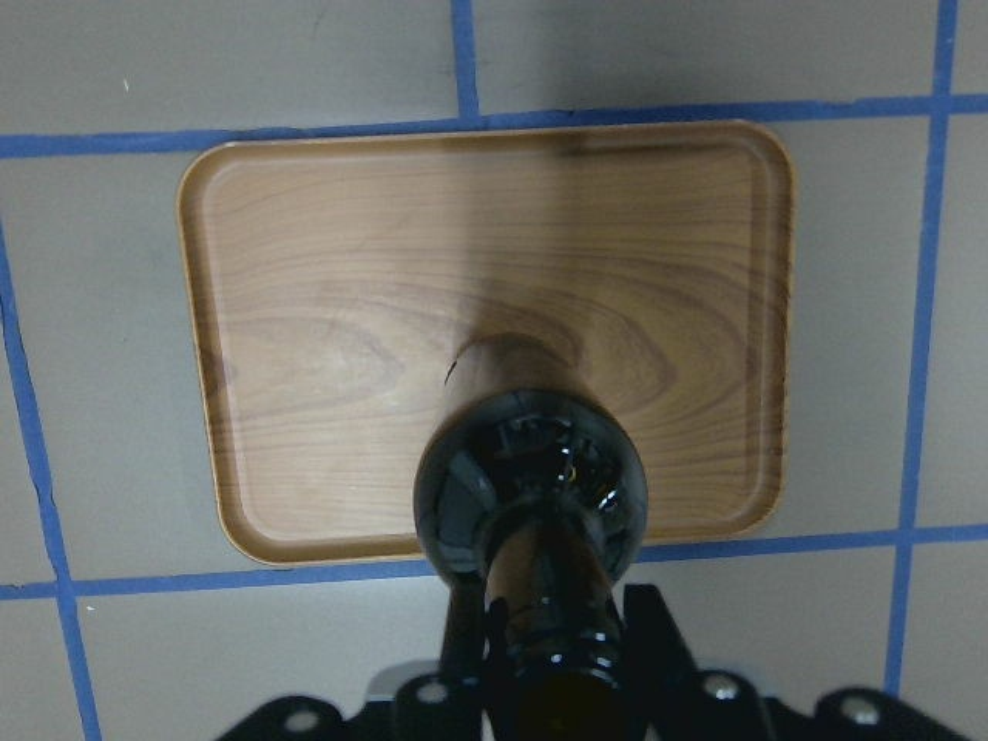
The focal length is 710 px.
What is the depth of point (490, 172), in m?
0.36
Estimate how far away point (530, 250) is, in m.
0.37
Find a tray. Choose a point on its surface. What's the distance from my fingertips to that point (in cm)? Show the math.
Where the fingertips would meet: pixel (553, 629), depth ~ 16.0 cm
Tray: pixel (348, 261), depth ~ 36.6 cm
Ahead = object depth - fingertip depth = 36.6 - 16.0 = 20.6 cm
Right of the fingertips ~ -9.0 cm
Down from the fingertips ~ -11.4 cm
Distance = sqrt(ahead**2 + right**2 + down**2) = sqrt(20.6**2 + (-9.0)**2 + (-11.4)**2) = 25.2 cm
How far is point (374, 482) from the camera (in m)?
0.39
